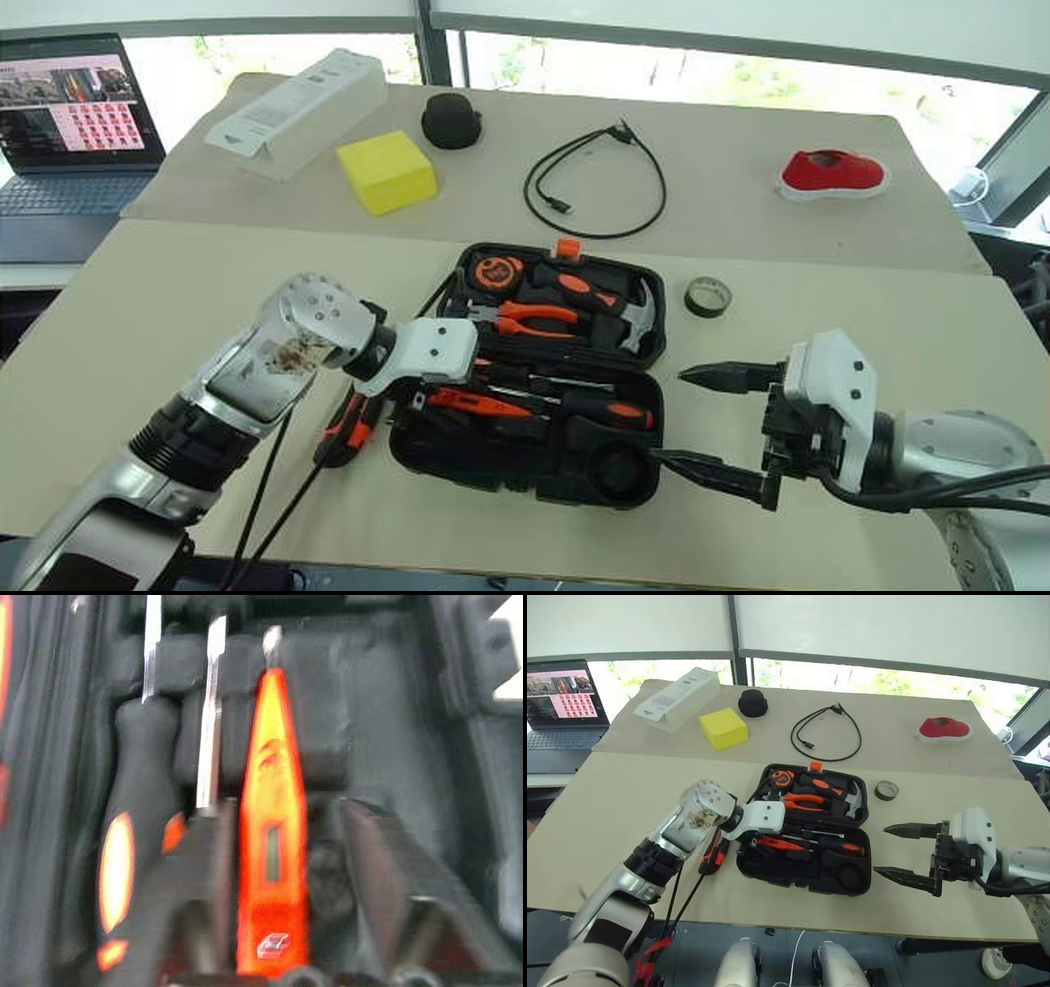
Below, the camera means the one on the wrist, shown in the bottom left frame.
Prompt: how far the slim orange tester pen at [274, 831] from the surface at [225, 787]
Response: Roughly 2.5cm.

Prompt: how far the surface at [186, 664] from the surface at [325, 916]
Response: Roughly 9.3cm.

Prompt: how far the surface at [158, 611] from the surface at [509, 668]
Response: Roughly 12.2cm.

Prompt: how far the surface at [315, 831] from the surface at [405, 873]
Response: Roughly 3.0cm.

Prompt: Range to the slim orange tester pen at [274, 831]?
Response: Somewhere near 9.3cm.

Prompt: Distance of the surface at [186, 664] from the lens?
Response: 11.1cm.

